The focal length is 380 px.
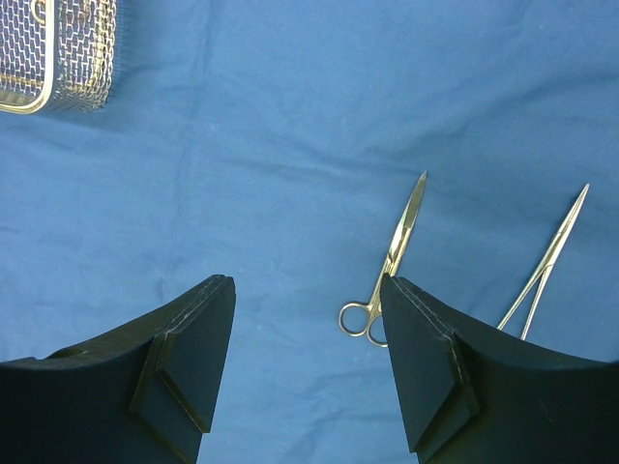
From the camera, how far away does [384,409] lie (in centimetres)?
30.8

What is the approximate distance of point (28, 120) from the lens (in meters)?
0.323

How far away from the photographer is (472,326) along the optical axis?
90 millimetres

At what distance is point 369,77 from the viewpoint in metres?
0.257

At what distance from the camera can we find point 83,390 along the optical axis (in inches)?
2.08

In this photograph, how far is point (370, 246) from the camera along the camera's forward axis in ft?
0.923

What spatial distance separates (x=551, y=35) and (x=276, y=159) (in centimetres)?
19.2

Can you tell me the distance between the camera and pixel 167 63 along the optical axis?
28.6 cm

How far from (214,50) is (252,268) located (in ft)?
0.545

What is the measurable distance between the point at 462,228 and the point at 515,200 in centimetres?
3.8

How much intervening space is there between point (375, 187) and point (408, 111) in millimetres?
55

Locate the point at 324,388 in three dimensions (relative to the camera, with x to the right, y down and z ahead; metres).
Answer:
(0.014, 0.131, 0.316)

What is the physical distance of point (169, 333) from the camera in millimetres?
86

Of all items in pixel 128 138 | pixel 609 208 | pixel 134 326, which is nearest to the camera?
pixel 134 326

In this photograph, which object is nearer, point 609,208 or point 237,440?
point 609,208

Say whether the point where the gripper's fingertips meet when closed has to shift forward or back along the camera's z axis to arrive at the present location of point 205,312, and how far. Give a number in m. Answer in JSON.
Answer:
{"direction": "back", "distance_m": 0.037}

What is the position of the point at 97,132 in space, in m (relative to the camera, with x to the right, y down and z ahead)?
(-0.173, -0.081, 0.311)

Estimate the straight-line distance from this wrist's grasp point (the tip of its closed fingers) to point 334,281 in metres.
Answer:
0.148

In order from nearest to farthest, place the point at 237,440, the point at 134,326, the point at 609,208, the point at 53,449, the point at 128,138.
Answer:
1. the point at 53,449
2. the point at 134,326
3. the point at 609,208
4. the point at 128,138
5. the point at 237,440

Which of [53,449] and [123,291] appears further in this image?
[123,291]

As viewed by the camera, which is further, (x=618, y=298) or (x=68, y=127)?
(x=68, y=127)

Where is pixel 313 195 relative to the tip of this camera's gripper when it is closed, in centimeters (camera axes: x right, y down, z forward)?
(0.8, -4.5, 13.3)

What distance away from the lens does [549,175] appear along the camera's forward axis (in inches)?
9.65

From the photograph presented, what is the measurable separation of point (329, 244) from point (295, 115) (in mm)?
97

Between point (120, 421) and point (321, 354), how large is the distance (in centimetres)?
25.9

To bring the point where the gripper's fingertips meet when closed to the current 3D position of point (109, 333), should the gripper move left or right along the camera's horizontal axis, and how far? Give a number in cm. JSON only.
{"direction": "left", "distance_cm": 4.3}

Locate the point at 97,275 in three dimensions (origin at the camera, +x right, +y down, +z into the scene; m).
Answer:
(-0.191, 0.040, 0.343)
